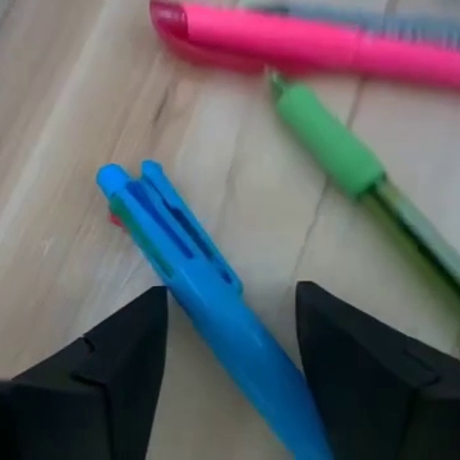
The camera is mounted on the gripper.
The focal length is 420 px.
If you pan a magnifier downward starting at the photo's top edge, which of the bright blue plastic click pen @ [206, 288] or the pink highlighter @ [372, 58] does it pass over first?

the pink highlighter

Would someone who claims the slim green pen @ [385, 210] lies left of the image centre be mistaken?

yes

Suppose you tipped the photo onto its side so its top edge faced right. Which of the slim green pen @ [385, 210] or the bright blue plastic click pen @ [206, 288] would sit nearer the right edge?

the slim green pen

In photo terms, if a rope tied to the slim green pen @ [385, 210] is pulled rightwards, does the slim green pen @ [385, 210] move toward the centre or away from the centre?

away from the centre

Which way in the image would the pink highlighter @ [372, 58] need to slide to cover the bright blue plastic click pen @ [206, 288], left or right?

left

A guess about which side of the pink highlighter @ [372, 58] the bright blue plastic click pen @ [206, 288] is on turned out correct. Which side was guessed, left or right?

left

